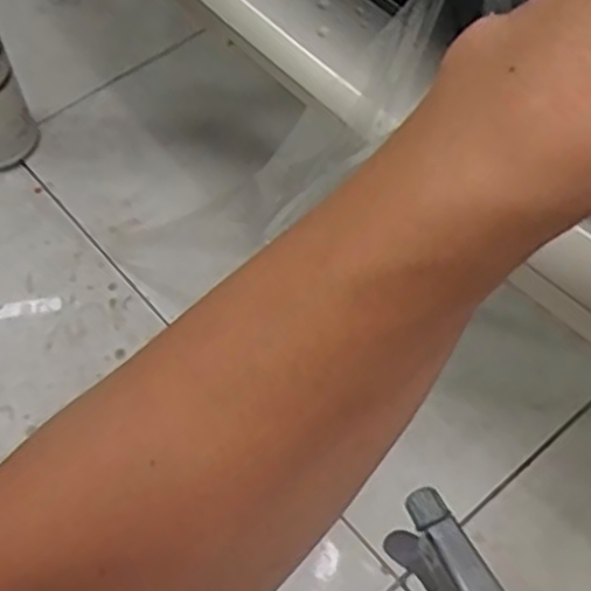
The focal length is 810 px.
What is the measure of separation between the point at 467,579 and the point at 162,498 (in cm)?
19.6

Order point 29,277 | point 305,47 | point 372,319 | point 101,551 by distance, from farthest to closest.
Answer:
point 29,277 → point 305,47 → point 101,551 → point 372,319

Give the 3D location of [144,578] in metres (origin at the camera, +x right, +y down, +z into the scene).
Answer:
(-0.039, 0.073, 0.207)

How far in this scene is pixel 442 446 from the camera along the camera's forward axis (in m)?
0.723

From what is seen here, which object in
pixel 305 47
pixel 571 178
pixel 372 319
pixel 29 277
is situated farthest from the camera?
pixel 29 277

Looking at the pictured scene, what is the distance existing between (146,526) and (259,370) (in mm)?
52

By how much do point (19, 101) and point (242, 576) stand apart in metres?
0.732

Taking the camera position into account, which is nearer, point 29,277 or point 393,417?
point 393,417

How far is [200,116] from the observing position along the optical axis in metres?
0.872

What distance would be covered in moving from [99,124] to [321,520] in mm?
741

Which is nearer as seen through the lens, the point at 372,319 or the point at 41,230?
the point at 372,319

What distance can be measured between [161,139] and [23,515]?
0.696 m

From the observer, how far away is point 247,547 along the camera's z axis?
207mm

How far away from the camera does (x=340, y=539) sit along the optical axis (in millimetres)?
638

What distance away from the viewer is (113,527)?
0.203 metres

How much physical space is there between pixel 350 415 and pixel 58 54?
0.875m

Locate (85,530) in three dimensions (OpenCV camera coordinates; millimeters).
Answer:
(-54, 60, 205)

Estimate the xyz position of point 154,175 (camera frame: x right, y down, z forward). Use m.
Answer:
(-0.152, -0.128, 0.877)

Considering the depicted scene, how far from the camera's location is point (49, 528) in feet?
0.685

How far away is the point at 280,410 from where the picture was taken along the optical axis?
0.186m

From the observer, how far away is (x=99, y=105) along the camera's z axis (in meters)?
0.946

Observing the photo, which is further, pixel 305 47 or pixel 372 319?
pixel 305 47

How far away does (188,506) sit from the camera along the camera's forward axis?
0.197 m
